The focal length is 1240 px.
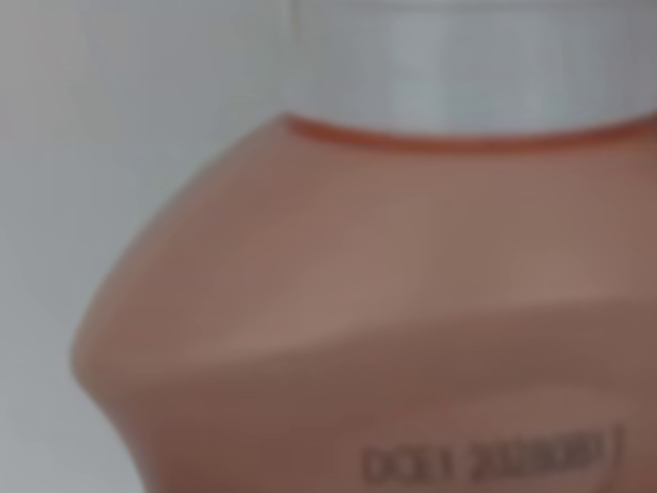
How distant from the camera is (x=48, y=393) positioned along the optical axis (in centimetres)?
23.7

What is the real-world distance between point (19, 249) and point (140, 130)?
3.2cm

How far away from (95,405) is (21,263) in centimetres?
3.0

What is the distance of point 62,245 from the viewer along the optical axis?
23.7 centimetres

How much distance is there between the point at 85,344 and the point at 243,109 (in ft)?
0.173

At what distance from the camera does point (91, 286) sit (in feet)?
0.778

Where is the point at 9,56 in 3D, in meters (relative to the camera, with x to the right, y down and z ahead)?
(-0.059, -0.035, 0.236)

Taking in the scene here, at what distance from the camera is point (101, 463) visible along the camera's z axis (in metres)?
0.237

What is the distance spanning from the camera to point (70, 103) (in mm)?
237

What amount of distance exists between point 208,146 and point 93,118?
0.022 metres

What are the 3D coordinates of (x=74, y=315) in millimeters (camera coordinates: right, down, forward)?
(-47, 13, 237)

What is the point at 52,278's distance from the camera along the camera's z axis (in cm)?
23.7

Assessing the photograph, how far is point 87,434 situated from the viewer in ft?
0.778

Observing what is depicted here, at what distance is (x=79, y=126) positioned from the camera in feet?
0.777

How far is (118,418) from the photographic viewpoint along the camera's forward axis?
9.27 inches

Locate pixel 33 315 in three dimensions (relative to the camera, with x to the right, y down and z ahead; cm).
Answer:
(-5.5, 1.3, 23.7)

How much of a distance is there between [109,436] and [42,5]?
0.081m
